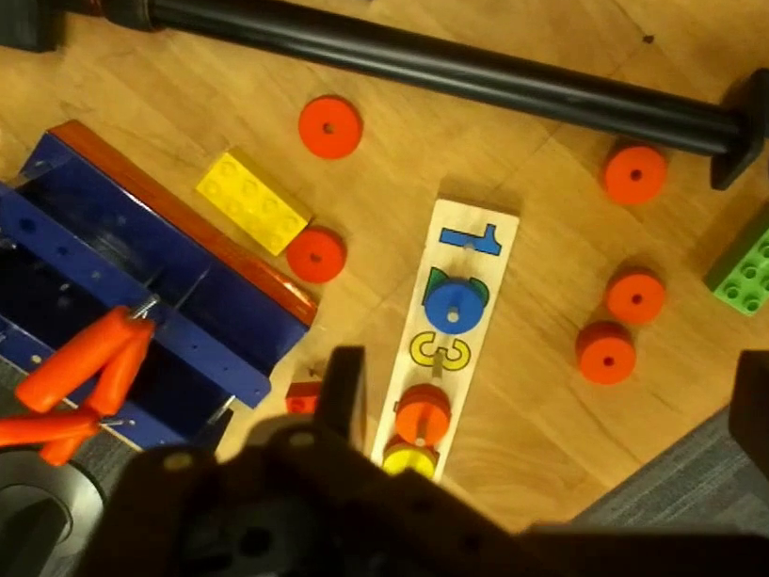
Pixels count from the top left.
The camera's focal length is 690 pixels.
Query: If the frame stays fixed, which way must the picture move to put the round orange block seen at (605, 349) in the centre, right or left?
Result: left
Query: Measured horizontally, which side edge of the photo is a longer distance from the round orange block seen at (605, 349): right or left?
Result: left
